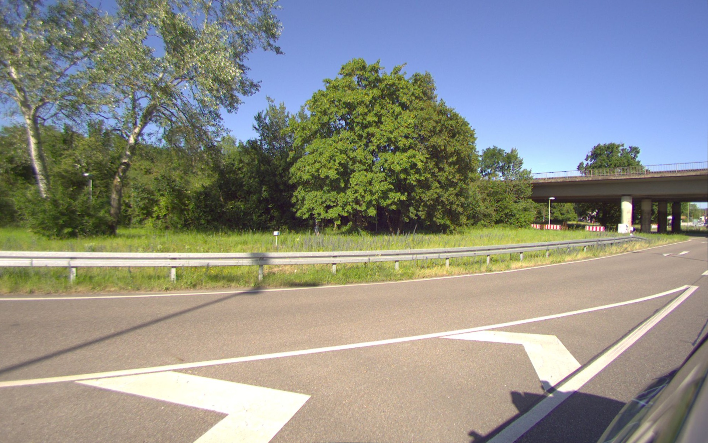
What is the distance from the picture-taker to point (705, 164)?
37.7 meters

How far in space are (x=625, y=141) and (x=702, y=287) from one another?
274 feet

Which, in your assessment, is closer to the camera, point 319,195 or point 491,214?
point 319,195

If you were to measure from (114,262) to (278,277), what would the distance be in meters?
3.63

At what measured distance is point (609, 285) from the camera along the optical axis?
8.93 metres

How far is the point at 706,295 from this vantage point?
24.9ft

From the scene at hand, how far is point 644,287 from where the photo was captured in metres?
8.52

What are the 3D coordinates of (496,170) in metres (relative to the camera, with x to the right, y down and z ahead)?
(19.33, -5.96, 48.05)

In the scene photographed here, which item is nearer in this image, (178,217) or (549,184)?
(178,217)

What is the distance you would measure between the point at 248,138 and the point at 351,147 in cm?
1356

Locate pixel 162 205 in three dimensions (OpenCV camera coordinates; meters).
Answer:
(-15.02, -0.88, 29.38)

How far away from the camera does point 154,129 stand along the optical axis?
23322mm

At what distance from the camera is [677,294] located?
25.1 feet

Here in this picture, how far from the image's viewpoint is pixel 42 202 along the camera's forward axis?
16.3m

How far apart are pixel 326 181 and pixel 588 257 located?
13145 mm

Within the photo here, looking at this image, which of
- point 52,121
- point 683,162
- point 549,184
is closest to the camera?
point 52,121

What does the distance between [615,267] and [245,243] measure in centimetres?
1432

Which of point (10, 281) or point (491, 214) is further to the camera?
point (491, 214)

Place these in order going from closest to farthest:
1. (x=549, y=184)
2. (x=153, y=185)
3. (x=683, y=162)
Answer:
(x=153, y=185) < (x=683, y=162) < (x=549, y=184)

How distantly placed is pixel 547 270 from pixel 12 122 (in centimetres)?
2379

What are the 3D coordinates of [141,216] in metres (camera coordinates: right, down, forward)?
(-17.45, -0.07, 30.65)

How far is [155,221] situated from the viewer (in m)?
30.1

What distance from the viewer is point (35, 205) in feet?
52.7
